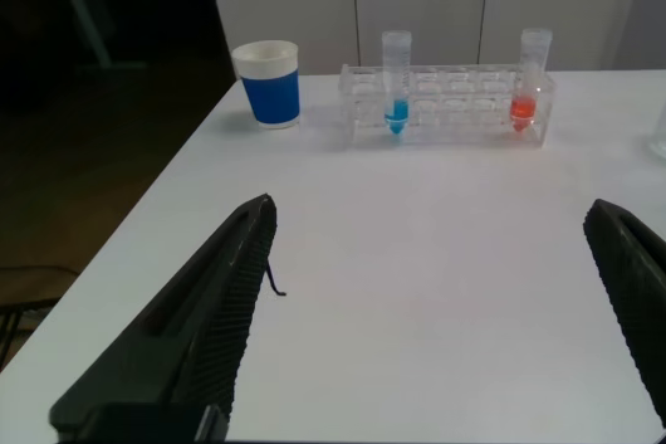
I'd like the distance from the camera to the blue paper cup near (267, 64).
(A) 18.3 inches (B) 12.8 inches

(A)

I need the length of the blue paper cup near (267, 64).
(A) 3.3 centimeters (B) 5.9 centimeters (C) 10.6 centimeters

(C)

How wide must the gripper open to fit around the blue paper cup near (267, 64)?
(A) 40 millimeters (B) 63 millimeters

(B)

